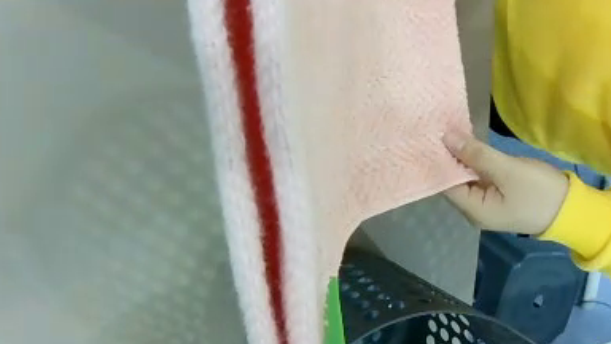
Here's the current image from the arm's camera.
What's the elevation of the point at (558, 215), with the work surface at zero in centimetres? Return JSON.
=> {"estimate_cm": 19.4}
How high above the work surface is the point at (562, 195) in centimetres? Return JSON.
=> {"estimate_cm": 18.8}
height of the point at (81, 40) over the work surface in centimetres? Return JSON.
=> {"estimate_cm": 0.0}
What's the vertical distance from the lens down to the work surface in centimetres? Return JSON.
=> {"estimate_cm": 50.7}
